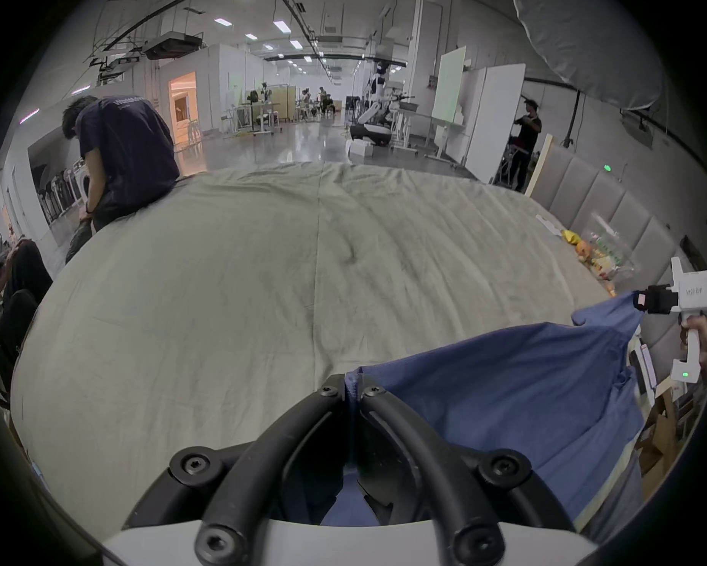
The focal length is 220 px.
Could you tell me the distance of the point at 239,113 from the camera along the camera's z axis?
4.228 meters

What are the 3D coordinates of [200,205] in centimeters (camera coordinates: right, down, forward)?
(-41.8, -21.1, 47.4)

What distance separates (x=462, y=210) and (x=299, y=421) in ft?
2.126

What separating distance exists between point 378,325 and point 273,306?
140 millimetres

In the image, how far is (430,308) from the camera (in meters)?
0.299

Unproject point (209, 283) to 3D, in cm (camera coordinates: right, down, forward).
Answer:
(-22.7, 0.1, 29.3)

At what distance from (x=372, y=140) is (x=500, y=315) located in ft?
12.403

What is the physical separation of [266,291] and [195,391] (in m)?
0.165

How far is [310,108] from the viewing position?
4747 mm

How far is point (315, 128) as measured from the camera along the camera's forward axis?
14.025 ft

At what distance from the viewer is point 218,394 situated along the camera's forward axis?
0.612ft

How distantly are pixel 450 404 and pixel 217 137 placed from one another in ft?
21.690

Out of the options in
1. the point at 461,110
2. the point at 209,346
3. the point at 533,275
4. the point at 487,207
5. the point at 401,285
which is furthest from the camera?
the point at 461,110

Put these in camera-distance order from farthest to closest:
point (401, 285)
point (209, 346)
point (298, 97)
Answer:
point (298, 97)
point (401, 285)
point (209, 346)

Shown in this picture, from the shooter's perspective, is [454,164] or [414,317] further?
[454,164]

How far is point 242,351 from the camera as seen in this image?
22.7cm

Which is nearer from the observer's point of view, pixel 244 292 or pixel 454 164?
pixel 244 292

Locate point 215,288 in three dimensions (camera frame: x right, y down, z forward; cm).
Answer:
(-21.0, 0.9, 28.7)

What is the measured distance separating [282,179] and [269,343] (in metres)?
0.542

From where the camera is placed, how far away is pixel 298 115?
4.842m

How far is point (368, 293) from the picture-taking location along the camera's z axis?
0.307 m

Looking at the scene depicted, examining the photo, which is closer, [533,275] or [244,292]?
[244,292]

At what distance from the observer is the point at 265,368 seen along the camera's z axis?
21.7 centimetres
